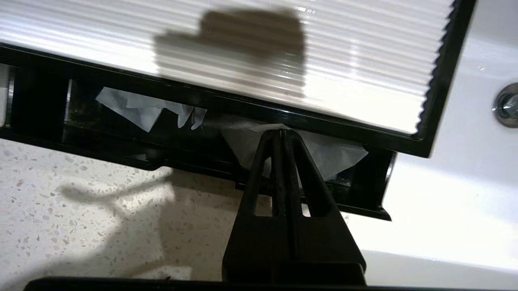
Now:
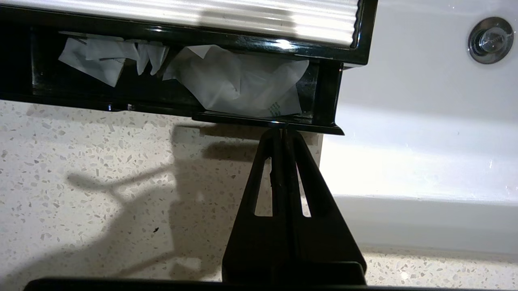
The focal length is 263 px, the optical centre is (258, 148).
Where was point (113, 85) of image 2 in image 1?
[147, 130]
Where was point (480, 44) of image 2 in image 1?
[505, 107]
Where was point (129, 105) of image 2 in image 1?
[166, 160]
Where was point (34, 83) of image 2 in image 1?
[66, 120]
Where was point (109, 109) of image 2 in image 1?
[148, 169]
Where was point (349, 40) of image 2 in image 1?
[413, 131]
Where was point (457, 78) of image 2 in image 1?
[481, 139]
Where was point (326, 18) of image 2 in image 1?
[391, 106]
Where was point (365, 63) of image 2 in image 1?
[427, 156]
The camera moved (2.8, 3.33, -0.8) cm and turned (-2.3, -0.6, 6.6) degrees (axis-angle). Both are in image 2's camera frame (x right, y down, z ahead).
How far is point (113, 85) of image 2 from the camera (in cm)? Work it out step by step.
Match in image 1: (147, 130)
Lens distortion: small
Corrected for the turn = (147, 130) rotated by (2.3, 0.6, -6.6) degrees = (148, 132)
Parallax in y = 132 - 85 = 47 px
Pixels from centre = 132 - 148 = -16 px
Depth = (focal length * move down - pixels from centre * move ahead) / parallax = (263 * 3.33 - (-16) * (-0.8)) / 47 = (875.79 - 12.8) / 47 = 862.99 / 47 = 18.4 cm
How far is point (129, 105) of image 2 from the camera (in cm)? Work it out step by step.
Match in image 1: (166, 160)
Lens distortion: small
Corrected for the turn = (166, 160) rotated by (2.3, 0.6, -6.6) degrees = (171, 160)
Parallax in y = 160 - 105 = 55 px
Pixels from centre = 160 - 148 = 12 px
Depth = (focal length * move down - pixels from centre * move ahead) / parallax = (263 * 3.33 - 12 * (-0.8)) / 55 = (875.79 - (-9.6)) / 55 = 885.39 / 55 = 16.1 cm
